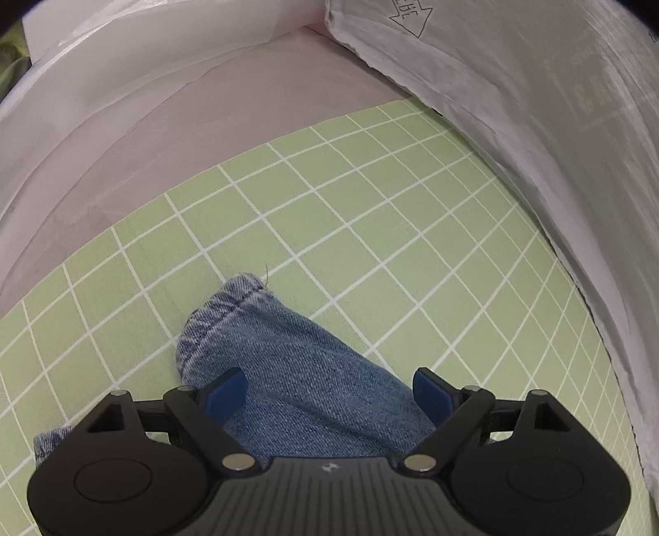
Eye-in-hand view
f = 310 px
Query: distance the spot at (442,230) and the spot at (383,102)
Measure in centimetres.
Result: 17.2 cm
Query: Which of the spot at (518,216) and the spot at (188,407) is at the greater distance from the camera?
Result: the spot at (518,216)
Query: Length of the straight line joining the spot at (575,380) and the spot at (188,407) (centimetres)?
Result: 33.0 cm
